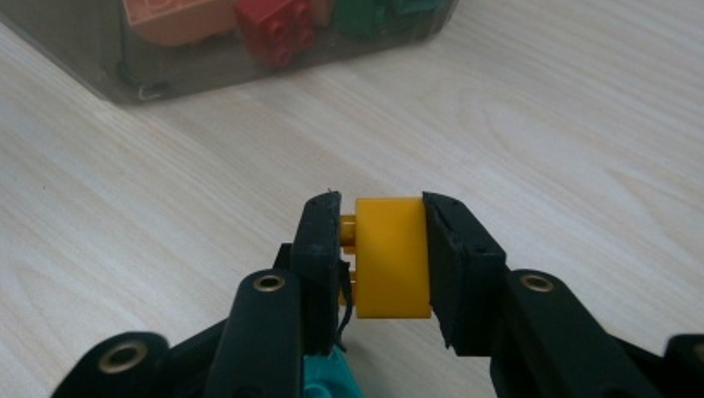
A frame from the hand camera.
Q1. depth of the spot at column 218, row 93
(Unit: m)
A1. Estimated at 0.197 metres.

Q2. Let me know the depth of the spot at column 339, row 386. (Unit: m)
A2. About 0.124 metres from the camera.

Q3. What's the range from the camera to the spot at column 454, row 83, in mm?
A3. 202 millimetres.

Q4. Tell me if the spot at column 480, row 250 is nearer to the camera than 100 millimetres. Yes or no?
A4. Yes.

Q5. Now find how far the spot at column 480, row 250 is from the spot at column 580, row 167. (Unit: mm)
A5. 143 millimetres

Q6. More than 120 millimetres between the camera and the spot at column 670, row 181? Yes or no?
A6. Yes.

